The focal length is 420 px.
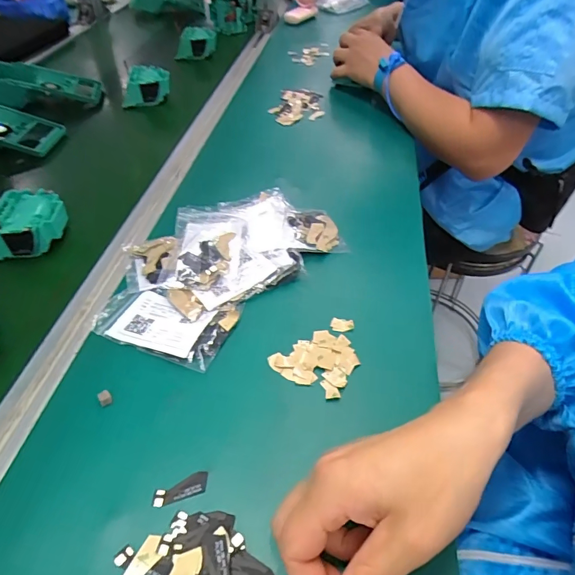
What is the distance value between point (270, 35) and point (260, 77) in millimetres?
272

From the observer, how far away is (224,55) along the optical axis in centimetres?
100.5

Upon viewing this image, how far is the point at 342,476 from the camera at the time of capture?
0.691 feet

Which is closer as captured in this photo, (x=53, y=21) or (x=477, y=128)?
(x=477, y=128)

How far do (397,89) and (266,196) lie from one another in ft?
0.93

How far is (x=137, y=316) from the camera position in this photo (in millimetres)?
378

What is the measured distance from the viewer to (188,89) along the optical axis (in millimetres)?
1024

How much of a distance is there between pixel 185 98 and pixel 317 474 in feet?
3.45

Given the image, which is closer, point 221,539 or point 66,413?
point 221,539

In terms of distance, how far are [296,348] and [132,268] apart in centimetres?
18.8

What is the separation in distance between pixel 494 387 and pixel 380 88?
56.1cm

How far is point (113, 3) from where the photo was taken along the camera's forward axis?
107.4 cm

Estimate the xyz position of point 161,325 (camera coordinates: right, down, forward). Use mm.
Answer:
(-111, 34, 371)

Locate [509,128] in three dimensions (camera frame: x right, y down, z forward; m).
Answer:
(0.267, -0.191, 0.504)

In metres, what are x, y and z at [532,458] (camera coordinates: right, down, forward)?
(0.222, 0.155, 0.380)

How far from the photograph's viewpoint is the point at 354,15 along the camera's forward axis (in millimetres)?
1103

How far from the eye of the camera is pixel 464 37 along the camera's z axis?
21.77 inches

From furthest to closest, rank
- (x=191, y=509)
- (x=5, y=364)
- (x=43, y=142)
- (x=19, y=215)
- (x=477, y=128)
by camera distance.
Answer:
(x=43, y=142)
(x=477, y=128)
(x=19, y=215)
(x=5, y=364)
(x=191, y=509)

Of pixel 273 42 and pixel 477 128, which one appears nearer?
pixel 477 128

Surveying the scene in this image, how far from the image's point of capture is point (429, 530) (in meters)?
0.20

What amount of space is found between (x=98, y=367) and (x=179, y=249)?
0.14 meters

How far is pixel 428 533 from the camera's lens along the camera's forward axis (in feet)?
0.66

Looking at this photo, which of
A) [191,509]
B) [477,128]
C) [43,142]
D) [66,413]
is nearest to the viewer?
[191,509]
